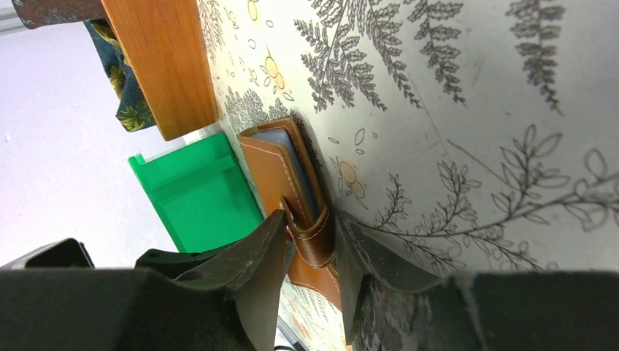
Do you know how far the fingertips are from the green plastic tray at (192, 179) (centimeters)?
That's about 15 centimeters.
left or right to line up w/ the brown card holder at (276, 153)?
Pretty sure it's left.
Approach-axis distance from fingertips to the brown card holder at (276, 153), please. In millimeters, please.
About 19 millimeters along the axis.
